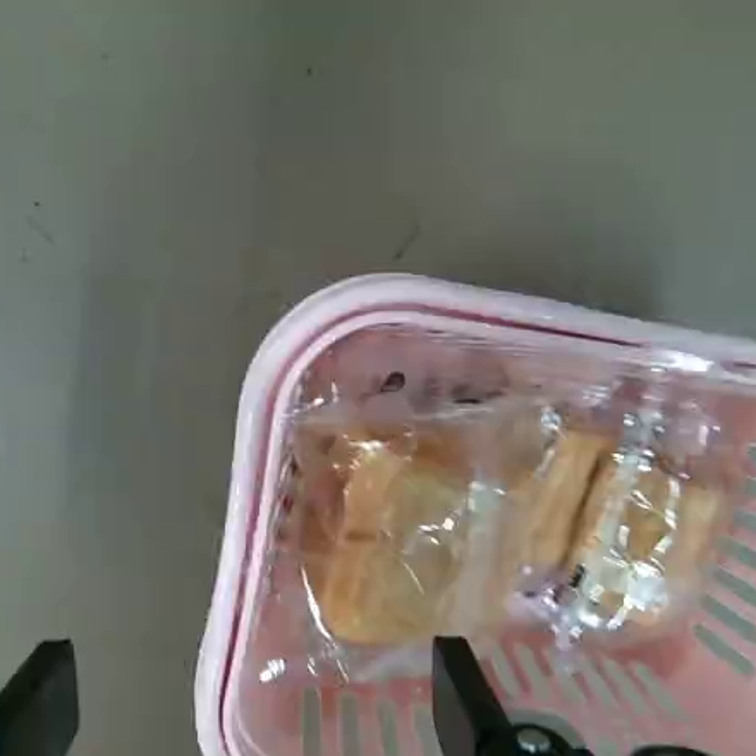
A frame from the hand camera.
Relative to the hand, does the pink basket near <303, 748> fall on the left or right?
right
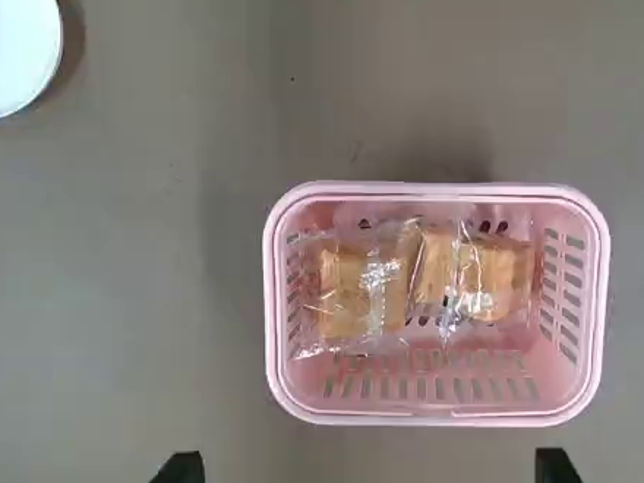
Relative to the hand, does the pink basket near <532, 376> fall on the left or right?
right
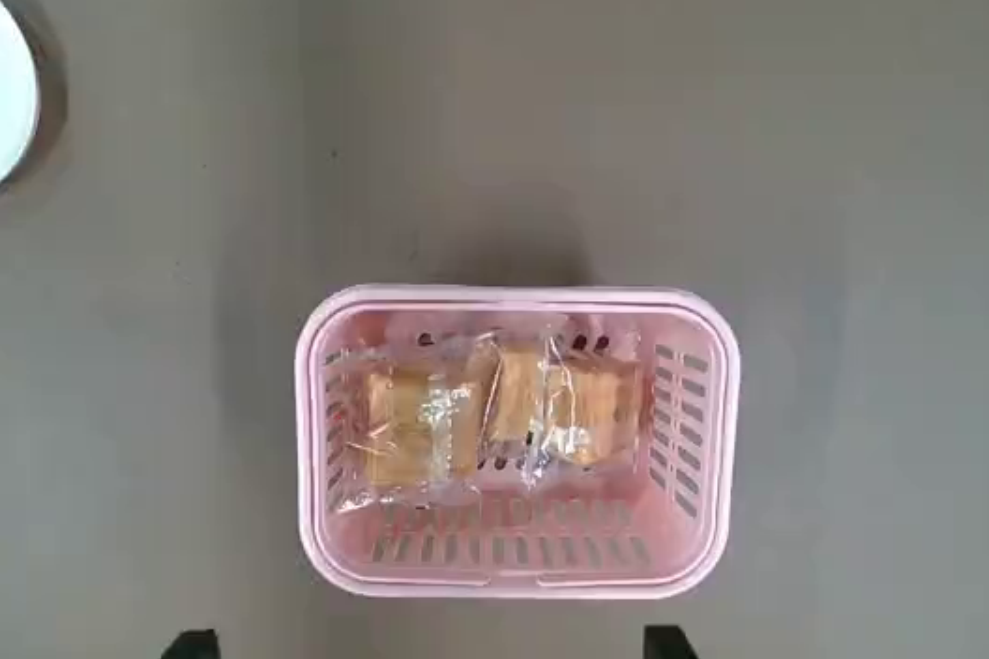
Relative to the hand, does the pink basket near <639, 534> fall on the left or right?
right
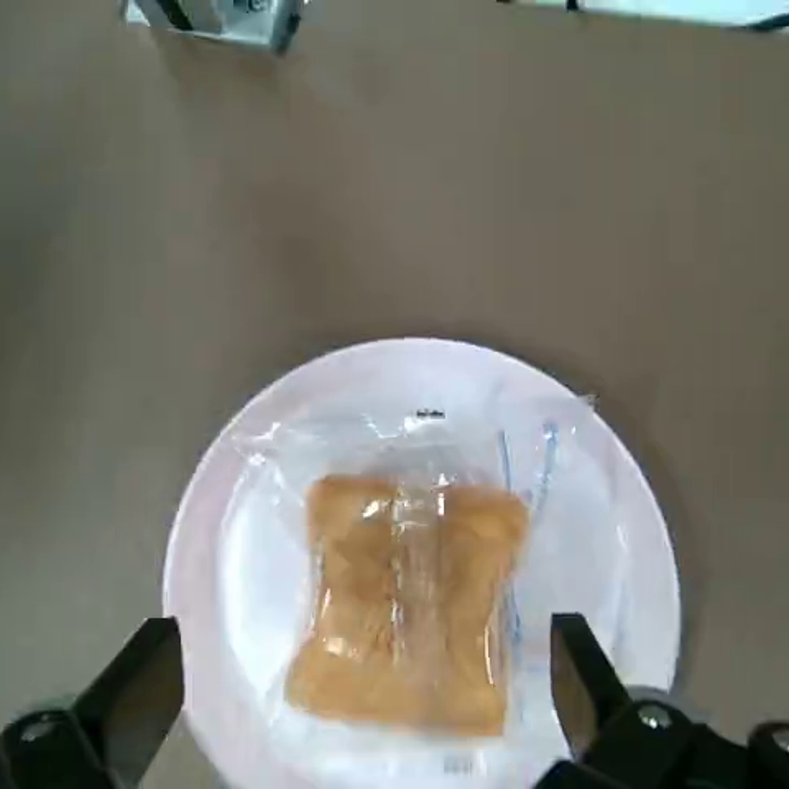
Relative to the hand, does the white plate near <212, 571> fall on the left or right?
left
